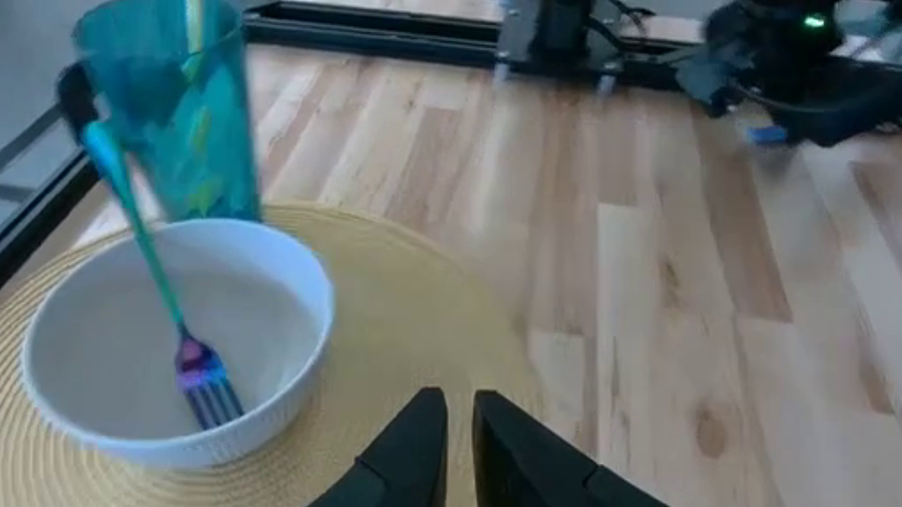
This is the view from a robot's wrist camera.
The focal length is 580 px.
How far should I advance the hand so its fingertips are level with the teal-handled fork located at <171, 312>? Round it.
22 centimeters
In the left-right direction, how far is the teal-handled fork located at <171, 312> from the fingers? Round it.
15 centimeters to the left
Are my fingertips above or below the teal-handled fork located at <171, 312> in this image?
below
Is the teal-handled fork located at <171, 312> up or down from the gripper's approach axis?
down
